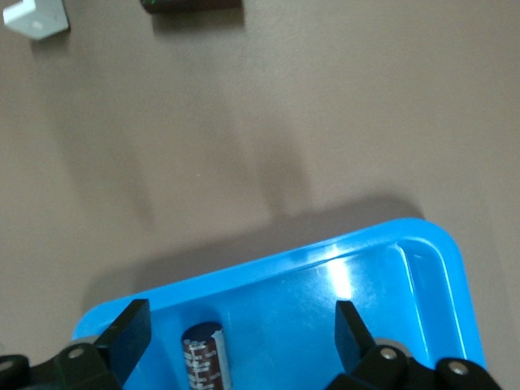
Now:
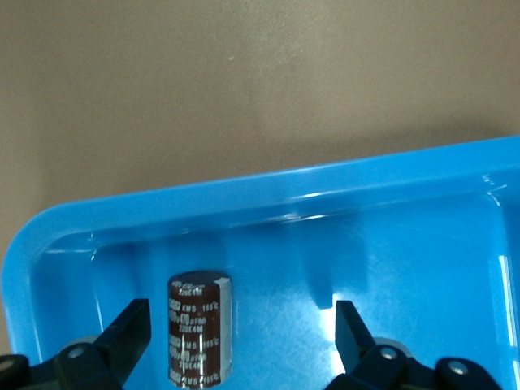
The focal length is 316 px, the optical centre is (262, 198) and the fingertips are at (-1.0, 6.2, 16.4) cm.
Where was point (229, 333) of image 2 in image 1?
[227, 366]
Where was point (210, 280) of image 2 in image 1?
[208, 335]
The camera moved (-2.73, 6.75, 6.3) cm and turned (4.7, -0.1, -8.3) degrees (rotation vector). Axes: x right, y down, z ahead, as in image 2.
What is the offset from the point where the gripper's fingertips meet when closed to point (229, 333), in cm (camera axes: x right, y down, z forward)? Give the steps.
Match in image 1: (227, 366)
Lens distortion: small
Without the rotation = (227, 366) rotated by (-4.7, 0.1, 8.3) degrees = (199, 393)
Parallax in y = 393 - 333 = 60 px
Pixels from centre = 393 - 198 = 195 px
Depth = (focal length * move down - pixels from centre * move ahead) / parallax = (316 * 6.75 - 195 * 6.3) / 60 = (2133 - 1228.5) / 60 = 904.5 / 60 = 15.1 cm
Right of the camera = (x - centre x) * depth / focal length = (229 - 262) * 15.1 / 316 = -1.6 cm
Down from the camera = (y - centre y) * depth / focal length = (333 - 198) * 15.1 / 316 = 6.5 cm
From the fingertips = (right, down, depth) - fingertips = (-1.6, 6.5, 15.1) - (-1.0, 6.2, 16.4) = (-0.6, 0.3, -1.3) cm
Between the fingers? yes
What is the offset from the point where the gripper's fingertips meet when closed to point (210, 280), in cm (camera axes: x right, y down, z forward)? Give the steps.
Match in image 1: (208, 335)
Lens distortion: small
Without the rotation = (208, 335) rotated by (-4.7, 0.1, 8.3) degrees = (185, 357)
Parallax in y = 357 - 280 = 77 px
Pixels from centre = 357 - 198 = 159 px
Depth = (focal length * move down - pixels from centre * move ahead) / parallax = (316 * 6.75 - 159 * 6.3) / 77 = (2133 - 1001.7) / 77 = 1131.3 / 77 = 14.7 cm
Right of the camera = (x - centre x) * depth / focal length = (210 - 262) * 14.7 / 316 = -2.4 cm
Down from the camera = (y - centre y) * depth / focal length = (280 - 198) * 14.7 / 316 = 3.8 cm
From the fingertips = (right, down, depth) - fingertips = (-2.4, 3.8, 14.7) - (-1.0, 6.2, 16.4) = (-1.4, -2.4, -1.7) cm
Between the fingers? no
